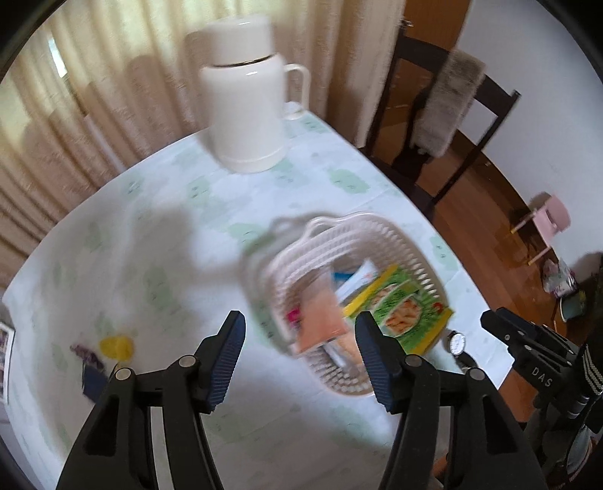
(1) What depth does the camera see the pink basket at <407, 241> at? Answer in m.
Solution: 0.239 metres
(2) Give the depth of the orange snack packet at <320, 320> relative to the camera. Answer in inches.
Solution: 7.6 inches
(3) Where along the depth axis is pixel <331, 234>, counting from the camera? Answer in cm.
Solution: 24.8 centimetres
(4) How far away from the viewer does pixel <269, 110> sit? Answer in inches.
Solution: 10.7 inches
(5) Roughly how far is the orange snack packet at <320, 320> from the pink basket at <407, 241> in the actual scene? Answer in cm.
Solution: 13.3 centimetres
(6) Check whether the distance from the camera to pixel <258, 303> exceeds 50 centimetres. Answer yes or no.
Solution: No
